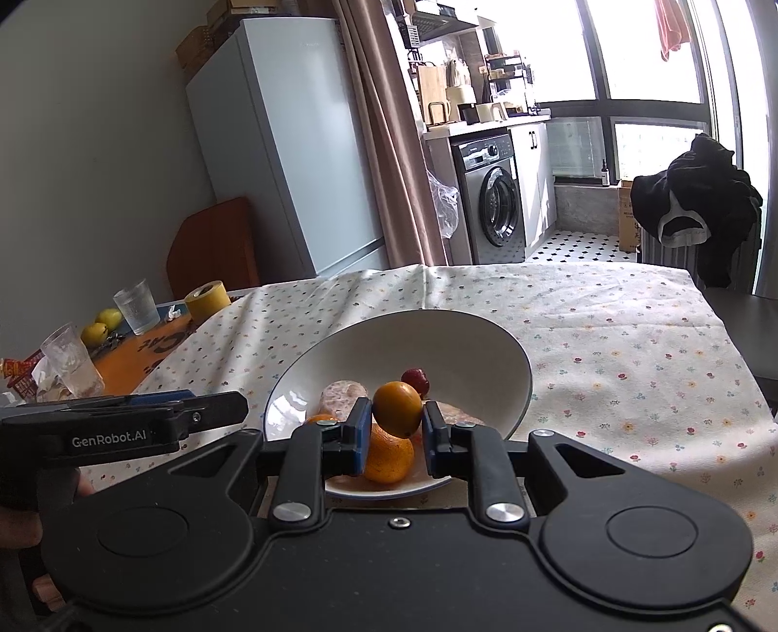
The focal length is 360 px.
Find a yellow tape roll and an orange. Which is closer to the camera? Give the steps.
Yellow tape roll: at (203, 301), depth ~ 55.2 cm
Orange: at (395, 400), depth ~ 13.5 cm
Depths: 13.5 < 55.2
Answer: orange
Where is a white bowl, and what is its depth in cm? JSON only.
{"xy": [476, 367], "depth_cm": 29.1}
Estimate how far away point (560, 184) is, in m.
2.425
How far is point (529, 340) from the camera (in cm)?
33.1
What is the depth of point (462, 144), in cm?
152.1
